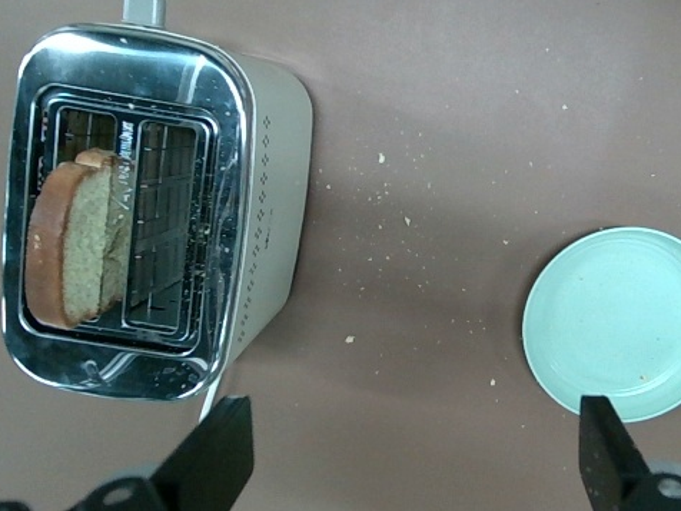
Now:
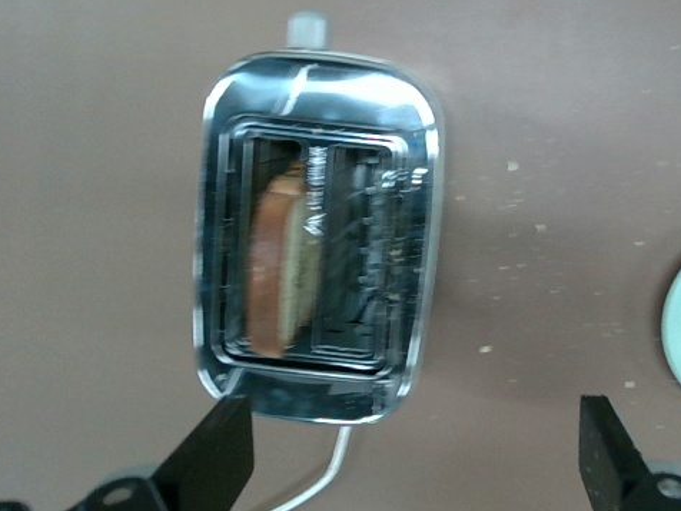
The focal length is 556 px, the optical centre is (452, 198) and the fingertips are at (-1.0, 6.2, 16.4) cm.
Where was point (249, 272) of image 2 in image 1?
[30, 240]
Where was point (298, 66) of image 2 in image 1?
[110, 40]
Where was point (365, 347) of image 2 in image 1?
[176, 324]
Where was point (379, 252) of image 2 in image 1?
[188, 230]
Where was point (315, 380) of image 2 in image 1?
[119, 354]
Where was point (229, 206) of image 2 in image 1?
[37, 176]
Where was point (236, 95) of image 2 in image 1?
[45, 64]
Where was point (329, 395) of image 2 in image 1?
[136, 371]
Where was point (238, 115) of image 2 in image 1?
[47, 84]
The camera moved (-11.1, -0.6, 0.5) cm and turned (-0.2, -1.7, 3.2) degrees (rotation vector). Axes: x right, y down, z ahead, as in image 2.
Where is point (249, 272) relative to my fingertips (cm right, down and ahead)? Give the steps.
Match in image 1: (30, 240)
Lens distortion: small
Corrected for the turn = (30, 240) rotated by (0.2, 1.7, -3.2) degrees = (58, 260)
Shift in x = 58 - 249 = -191 px
Pixels from centre = 58 - 452 = -394 px
Depth = (focal length * move right - pixels from centre * move ahead) / shift = (556 * (-11.1) - (-394) * 0.5) / (-191) = (-6171.6 - (-197)) / (-191) = -5974.6 / (-191) = 31.3 cm
Right of the camera = (x - centre x) * depth / focal length = (249 - 452) * 31.3 / 556 = -11.4 cm
Down from the camera = (y - centre y) * depth / focal length = (272 - 198) * 31.3 / 556 = 4.2 cm
Offset = (right, down, depth) - fingertips = (-11.4, 4.2, 31.3) - (-1.0, 6.2, 16.4) = (-10.4, -2.0, 14.9) cm
If I closed now, would that point be between the fingertips? no
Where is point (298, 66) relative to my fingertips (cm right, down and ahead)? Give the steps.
Match in image 1: (110, 40)
Lens distortion: small
Corrected for the turn = (110, 40) rotated by (0.2, 1.7, -3.2) degrees = (124, 59)
Shift in x = 124 - 298 = -174 px
Pixels from centre = 124 - 452 = -328 px
Depth = (focal length * move right - pixels from centre * move ahead) / shift = (556 * (-11.1) - (-328) * 0.5) / (-174) = (-6171.6 - (-164)) / (-174) = -6007.6 / (-174) = 34.5 cm
Right of the camera = (x - centre x) * depth / focal length = (298 - 452) * 34.5 / 556 = -9.6 cm
Down from the camera = (y - centre y) * depth / focal length = (66 - 198) * 34.5 / 556 = -8.2 cm
Offset = (right, down, depth) - fingertips = (-9.6, -8.2, 34.5) - (-1.0, 6.2, 16.4) = (-8.6, -14.4, 18.1) cm
If I closed now, would that point be between the fingertips? no
